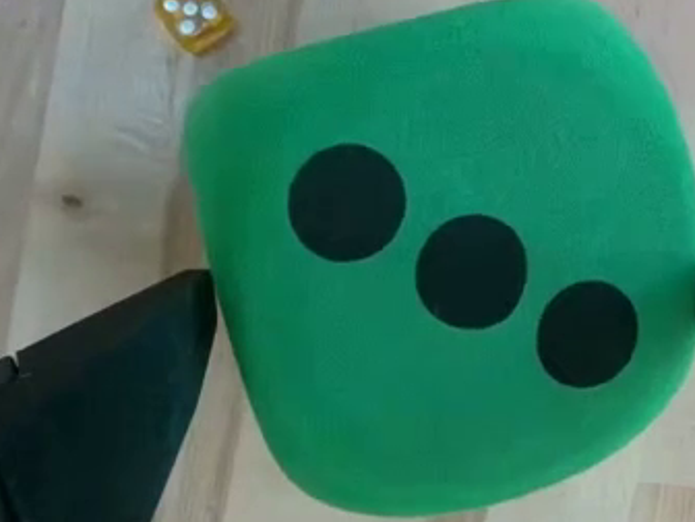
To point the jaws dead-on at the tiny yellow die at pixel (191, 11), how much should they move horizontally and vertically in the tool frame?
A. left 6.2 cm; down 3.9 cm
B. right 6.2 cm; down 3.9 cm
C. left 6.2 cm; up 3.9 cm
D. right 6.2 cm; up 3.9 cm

C

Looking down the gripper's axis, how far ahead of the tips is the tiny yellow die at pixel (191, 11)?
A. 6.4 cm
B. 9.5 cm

A

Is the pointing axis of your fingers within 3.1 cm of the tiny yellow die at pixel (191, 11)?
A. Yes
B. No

B

